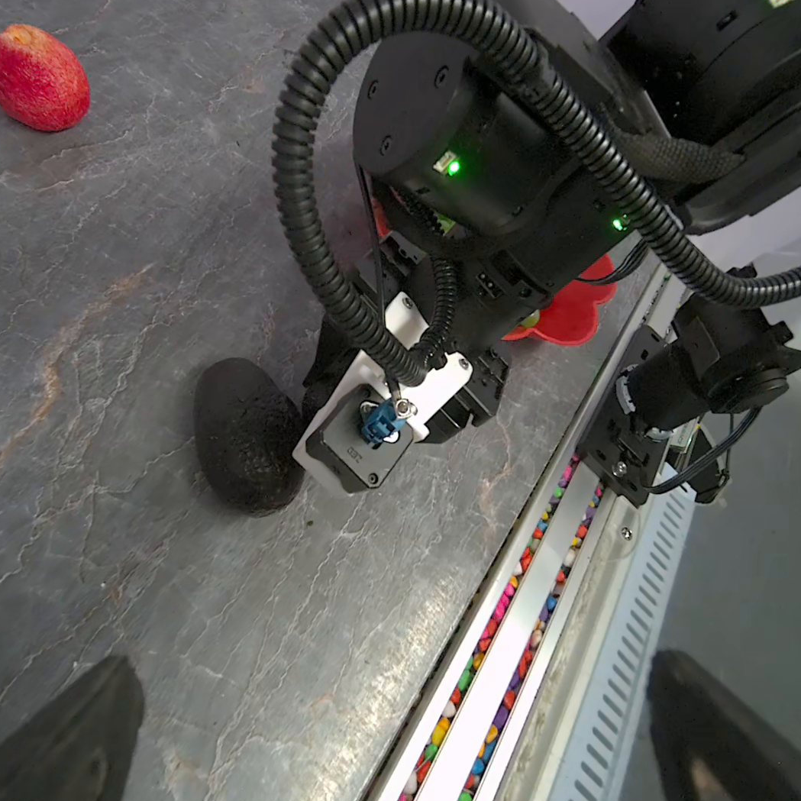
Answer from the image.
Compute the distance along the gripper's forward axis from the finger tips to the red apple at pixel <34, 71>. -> The red apple at pixel <34, 71>: 0.314m.
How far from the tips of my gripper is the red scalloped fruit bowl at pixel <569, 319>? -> My estimate: 0.403m.
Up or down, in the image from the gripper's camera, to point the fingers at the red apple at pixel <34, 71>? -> Camera frame says up.
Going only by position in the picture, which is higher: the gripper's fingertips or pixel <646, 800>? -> In the picture, the gripper's fingertips appear higher than pixel <646, 800>.
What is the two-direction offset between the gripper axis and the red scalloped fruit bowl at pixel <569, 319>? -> You'd move 0.169m right and 0.057m down.
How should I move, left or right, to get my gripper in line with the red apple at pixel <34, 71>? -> I'd say left.
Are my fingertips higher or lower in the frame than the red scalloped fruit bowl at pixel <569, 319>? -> In the frame, the fingertips appear lower than the red scalloped fruit bowl at pixel <569, 319>.
